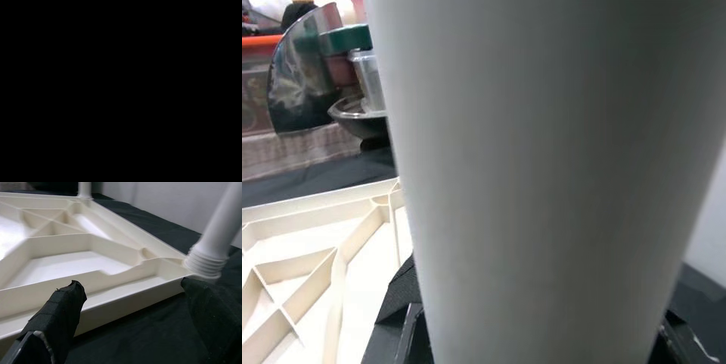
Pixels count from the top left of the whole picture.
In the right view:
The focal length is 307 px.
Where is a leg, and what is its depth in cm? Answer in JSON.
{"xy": [544, 182], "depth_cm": 4.3}
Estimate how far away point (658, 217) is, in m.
0.046
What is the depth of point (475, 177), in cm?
4.4
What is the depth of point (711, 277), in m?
0.343
